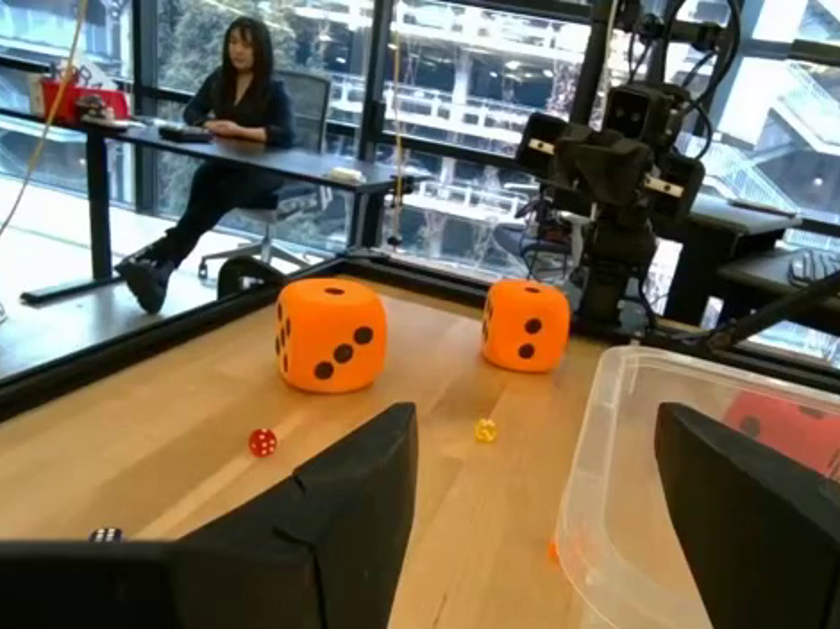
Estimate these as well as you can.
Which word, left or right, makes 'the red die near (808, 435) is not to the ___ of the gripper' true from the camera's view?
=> Left
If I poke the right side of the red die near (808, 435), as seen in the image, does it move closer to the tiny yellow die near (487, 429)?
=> Yes
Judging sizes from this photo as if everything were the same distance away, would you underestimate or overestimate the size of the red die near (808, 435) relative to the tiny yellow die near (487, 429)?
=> Overestimate
